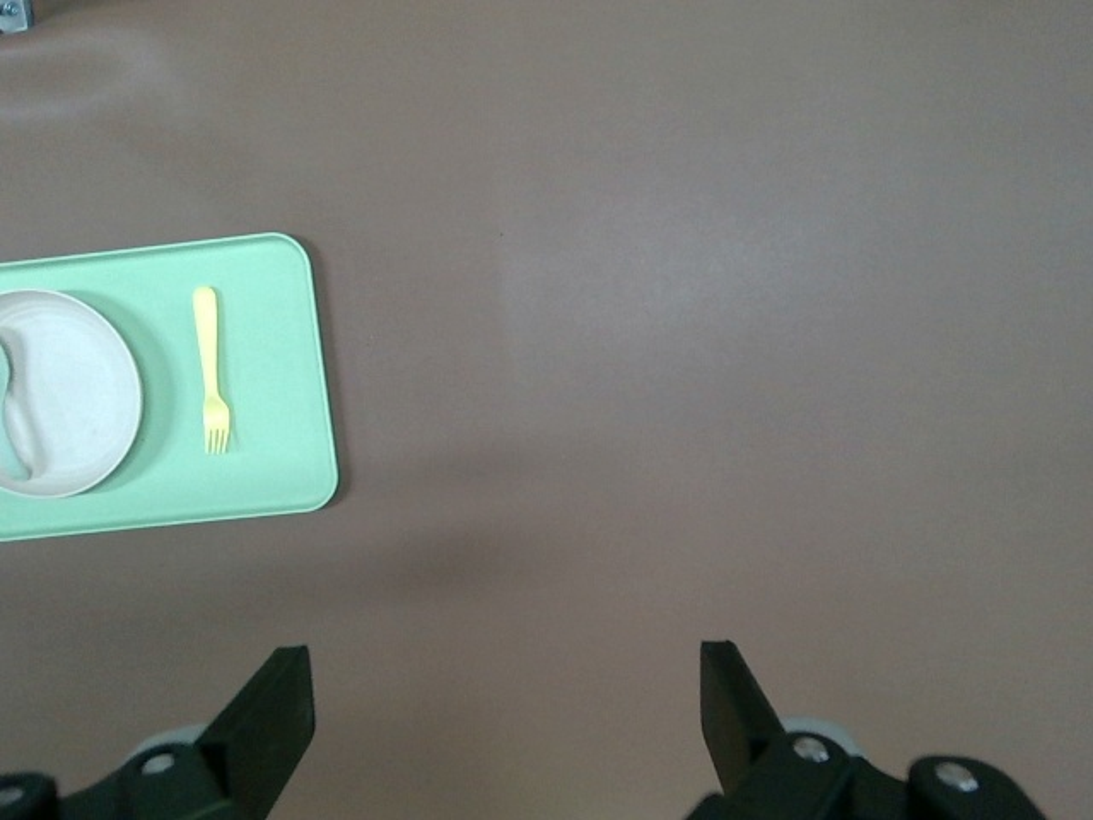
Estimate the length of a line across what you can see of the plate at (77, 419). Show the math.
True span ≈ 18.9 cm
Edges: (71, 298), (71, 496)
Apparent span = 496 - 298 = 198 px
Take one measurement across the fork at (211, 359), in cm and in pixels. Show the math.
True span ≈ 16.0 cm
Edges: (205, 285), (219, 452)
Apparent span = √((219 - 205)² + (452 - 285)²) = 168 px
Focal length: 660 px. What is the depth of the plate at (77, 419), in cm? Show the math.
Distance from the camera = focal length × true span / apparent span = 660 × 18.9 / 198 = 63.0 cm
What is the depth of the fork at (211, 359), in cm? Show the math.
Distance from the camera = focal length × true span / apparent span = 660 × 16.0 / 168 = 62.9 cm
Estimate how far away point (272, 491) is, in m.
0.641
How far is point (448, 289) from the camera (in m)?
0.621
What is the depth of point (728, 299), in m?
0.614
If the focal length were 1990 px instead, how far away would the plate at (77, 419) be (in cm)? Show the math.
Distance from the camera = focal length × true span / apparent span = 1990 × 18.9 / 198 = 190.0 cm
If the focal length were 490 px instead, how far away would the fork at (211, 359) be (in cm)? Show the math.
Distance from the camera = focal length × true span / apparent span = 490 × 16.0 / 168 = 46.7 cm
